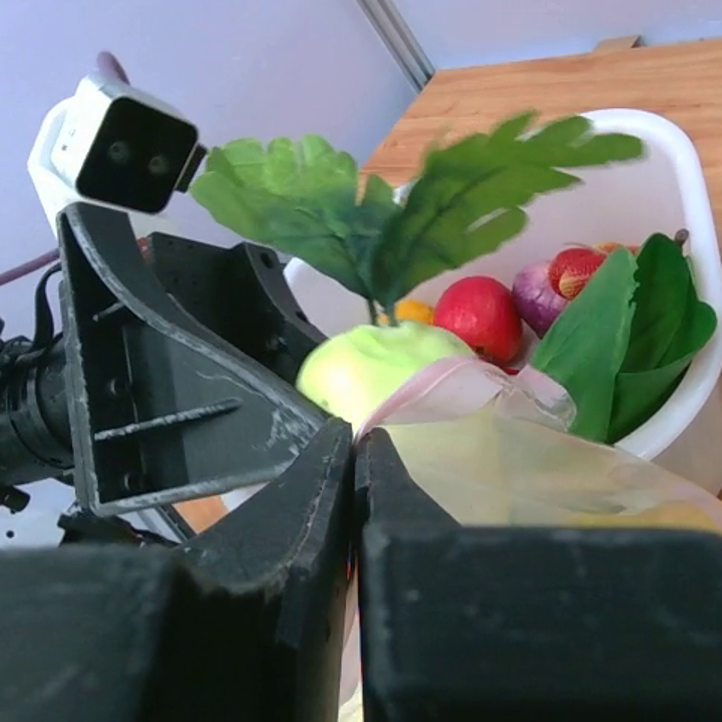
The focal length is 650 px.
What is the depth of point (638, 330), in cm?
30.4
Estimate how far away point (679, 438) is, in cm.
30.0
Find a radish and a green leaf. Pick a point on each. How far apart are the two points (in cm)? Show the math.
Radish: at (540, 304), depth ≈ 48.9 cm
Green leaf: at (665, 279), depth ≈ 31.3 cm
Offset across the image ≈ 1.8 cm
Depth offset = 48.9 - 31.3 = 17.6 cm
Total distance = sqrt(offset across the image^2 + depth offset^2) = sqrt(1.8^2 + 17.6^2) = 17.7 cm
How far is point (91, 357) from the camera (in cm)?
19.8
